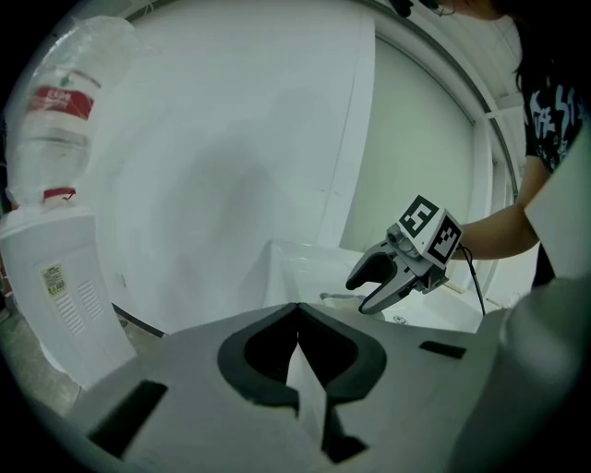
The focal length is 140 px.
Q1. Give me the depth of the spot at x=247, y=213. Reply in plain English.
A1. 45.6 cm, roughly.

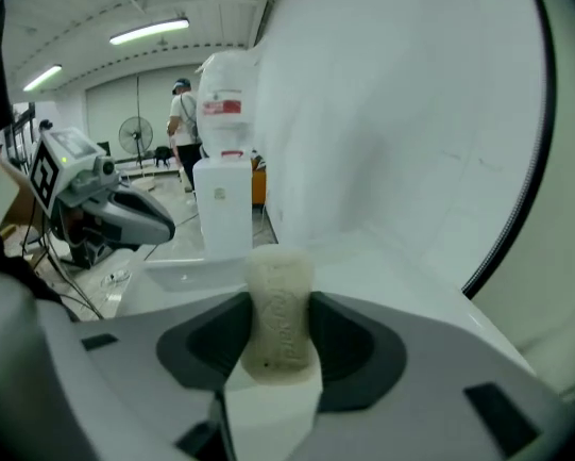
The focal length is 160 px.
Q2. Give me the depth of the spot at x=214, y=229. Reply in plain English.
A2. 81.1 cm, roughly.

